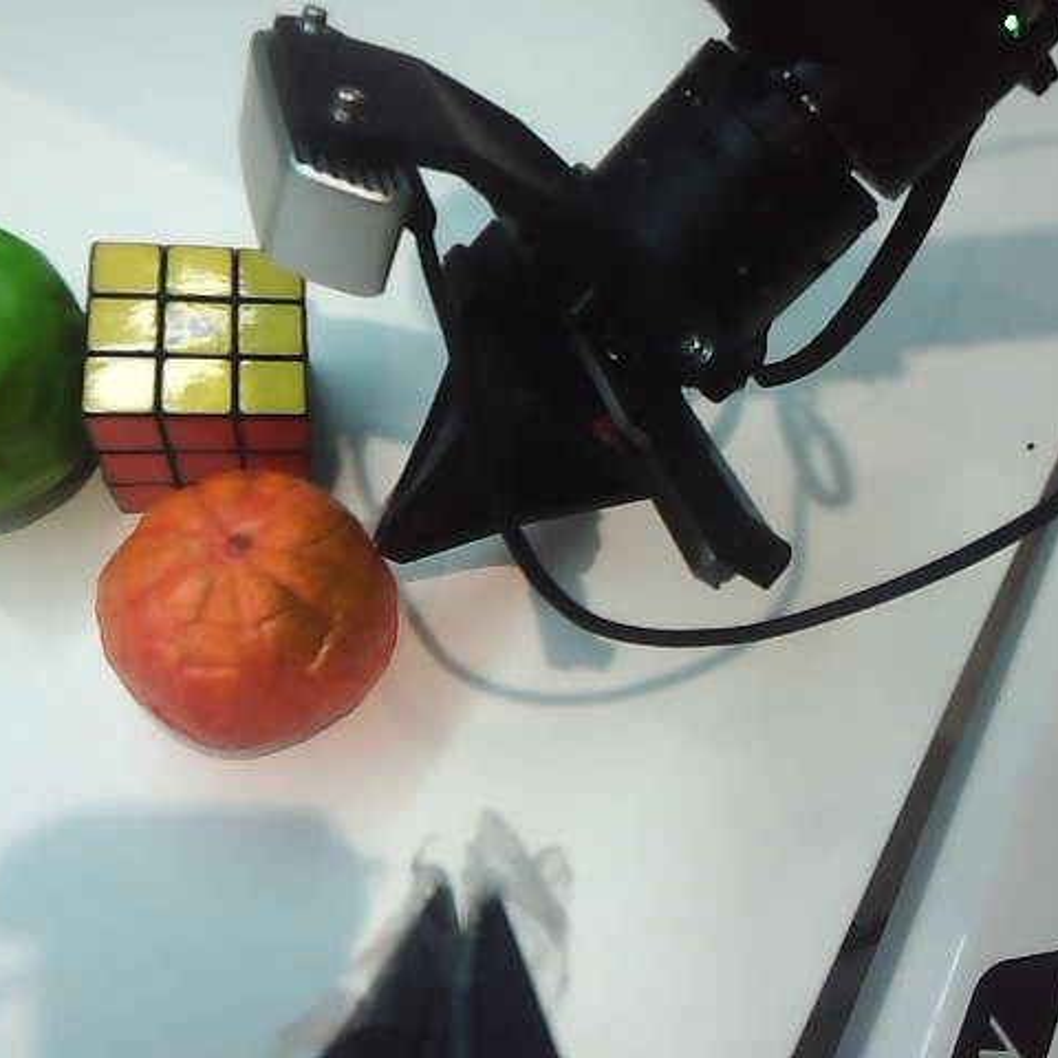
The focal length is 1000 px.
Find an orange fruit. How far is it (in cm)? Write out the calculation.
Location: (247, 596)
Opposite edges: (150, 514), (346, 710)
Apparent size = sqrt((346 - 150)^2 + (710 - 514)^2) = 277 px
Real size: about 7.0 cm
Depth = focal length * real size / apparent size = 1000 * 7.0 / 277 = 25.3 cm
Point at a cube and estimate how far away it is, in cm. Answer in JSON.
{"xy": [195, 336], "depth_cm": 27.2}
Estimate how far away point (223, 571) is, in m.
0.24
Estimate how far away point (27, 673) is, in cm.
28.3
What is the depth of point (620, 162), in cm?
22.0
